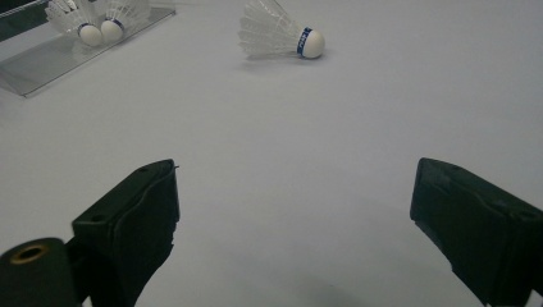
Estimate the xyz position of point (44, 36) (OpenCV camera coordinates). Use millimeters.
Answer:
(-380, -196, 463)

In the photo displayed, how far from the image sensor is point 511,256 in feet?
0.20

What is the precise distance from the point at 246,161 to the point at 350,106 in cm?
9.4

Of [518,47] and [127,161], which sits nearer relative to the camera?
[127,161]

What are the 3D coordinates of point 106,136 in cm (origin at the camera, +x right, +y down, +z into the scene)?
(-14.3, -1.5, 24.1)

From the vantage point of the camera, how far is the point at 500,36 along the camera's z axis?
0.870 feet

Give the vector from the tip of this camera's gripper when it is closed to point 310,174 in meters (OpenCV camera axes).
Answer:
(0.017, 0.007, 0.067)

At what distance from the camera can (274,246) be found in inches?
5.85

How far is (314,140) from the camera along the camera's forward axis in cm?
20.1

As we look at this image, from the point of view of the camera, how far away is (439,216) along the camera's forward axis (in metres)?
0.08

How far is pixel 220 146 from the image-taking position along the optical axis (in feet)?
0.69

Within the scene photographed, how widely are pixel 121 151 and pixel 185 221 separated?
9.8 cm

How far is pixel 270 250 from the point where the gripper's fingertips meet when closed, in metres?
0.06

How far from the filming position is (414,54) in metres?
0.26

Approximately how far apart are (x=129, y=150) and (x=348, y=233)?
0.584ft

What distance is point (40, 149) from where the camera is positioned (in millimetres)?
242

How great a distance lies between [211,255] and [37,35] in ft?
1.80

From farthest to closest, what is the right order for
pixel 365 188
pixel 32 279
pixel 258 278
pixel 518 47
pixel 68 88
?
pixel 68 88
pixel 518 47
pixel 365 188
pixel 258 278
pixel 32 279

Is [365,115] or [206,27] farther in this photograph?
[206,27]

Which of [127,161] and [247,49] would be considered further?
[247,49]

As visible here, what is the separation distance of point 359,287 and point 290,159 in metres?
0.09

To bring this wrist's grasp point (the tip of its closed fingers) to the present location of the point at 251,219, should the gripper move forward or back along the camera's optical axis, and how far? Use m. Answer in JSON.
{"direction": "forward", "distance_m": 0.050}

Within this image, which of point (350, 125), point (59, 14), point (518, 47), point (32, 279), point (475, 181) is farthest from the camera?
point (59, 14)

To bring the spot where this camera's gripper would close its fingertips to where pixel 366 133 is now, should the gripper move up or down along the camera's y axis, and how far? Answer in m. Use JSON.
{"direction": "up", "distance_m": 0.021}

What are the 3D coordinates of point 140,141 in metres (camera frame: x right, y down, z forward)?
(-0.108, -0.010, 0.229)

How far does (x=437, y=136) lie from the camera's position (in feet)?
0.61
